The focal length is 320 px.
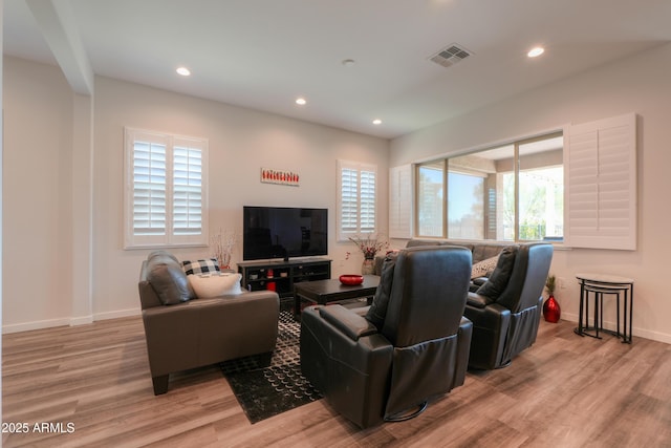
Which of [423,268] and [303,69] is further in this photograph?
[303,69]

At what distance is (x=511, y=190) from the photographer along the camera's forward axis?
4.77 metres

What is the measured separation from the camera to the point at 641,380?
2.52 m

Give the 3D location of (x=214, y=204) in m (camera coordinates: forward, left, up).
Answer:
(4.62, 1.76, 0.29)

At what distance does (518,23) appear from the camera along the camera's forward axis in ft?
9.50

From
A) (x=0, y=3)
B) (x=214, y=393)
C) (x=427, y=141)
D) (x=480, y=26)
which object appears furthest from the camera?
(x=427, y=141)

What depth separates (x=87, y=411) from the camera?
2.12 meters

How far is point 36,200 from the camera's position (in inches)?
140

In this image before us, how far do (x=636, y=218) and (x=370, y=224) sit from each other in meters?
3.83

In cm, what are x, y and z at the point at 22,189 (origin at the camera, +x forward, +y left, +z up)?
(351, 345, 38)

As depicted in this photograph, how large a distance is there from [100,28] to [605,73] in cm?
534

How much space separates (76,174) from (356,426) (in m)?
3.99

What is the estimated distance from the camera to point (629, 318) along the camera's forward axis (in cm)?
338

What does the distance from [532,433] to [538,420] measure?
0.17 m

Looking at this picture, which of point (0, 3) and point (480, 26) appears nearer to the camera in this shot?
point (0, 3)

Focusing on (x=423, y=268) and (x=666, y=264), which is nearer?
(x=423, y=268)

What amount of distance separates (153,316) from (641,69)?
5.18 metres

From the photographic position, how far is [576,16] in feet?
9.20

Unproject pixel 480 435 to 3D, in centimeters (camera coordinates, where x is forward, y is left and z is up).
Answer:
(192, -87, -128)

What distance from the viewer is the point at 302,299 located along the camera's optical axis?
4.03 meters

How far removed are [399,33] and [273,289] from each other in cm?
362

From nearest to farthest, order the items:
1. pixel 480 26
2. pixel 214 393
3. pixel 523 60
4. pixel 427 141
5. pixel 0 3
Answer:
1. pixel 0 3
2. pixel 214 393
3. pixel 480 26
4. pixel 523 60
5. pixel 427 141

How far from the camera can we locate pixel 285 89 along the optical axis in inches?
168
